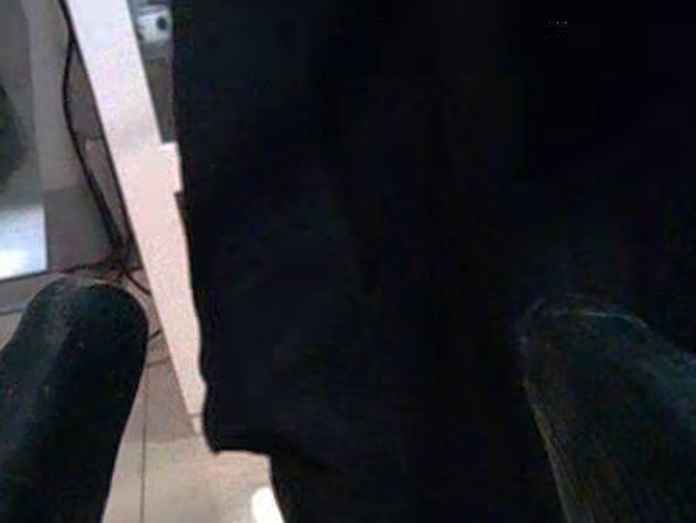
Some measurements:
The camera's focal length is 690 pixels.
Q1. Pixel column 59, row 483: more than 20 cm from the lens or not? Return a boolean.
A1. False

